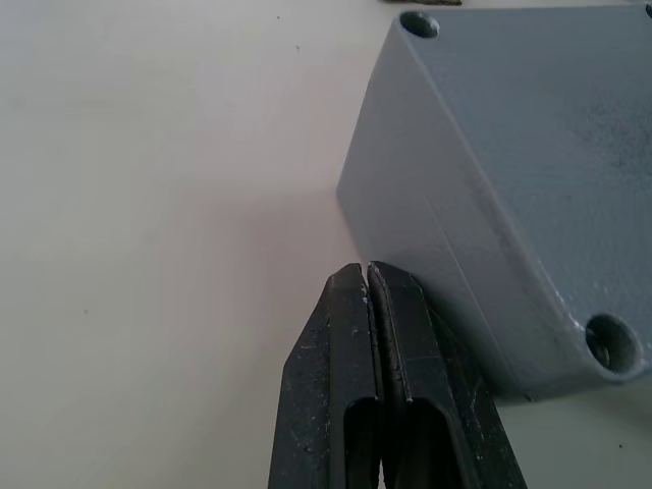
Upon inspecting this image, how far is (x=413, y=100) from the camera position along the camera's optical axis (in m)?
0.07

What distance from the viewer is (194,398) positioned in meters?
0.09

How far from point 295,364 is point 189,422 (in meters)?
0.04

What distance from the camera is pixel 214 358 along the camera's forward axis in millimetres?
91

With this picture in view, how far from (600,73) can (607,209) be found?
3.4cm

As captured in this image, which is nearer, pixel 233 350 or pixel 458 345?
pixel 458 345

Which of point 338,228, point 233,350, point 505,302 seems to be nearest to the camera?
point 505,302

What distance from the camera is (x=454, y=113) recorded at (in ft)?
0.22

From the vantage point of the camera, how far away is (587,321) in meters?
0.05

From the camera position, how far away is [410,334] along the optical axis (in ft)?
0.22

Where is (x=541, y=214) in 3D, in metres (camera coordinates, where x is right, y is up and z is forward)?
(0.033, 0.004, 0.060)

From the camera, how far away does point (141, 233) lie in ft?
0.34

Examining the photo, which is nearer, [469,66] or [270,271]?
[469,66]

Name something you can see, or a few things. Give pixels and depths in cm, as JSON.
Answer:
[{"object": "box", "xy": [428, 219], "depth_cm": 7.5}]

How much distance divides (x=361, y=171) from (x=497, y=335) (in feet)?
0.17

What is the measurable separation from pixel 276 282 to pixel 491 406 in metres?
0.06

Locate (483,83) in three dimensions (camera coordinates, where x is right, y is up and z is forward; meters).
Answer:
(0.028, 0.029, 0.071)

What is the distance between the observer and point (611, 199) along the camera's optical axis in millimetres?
65
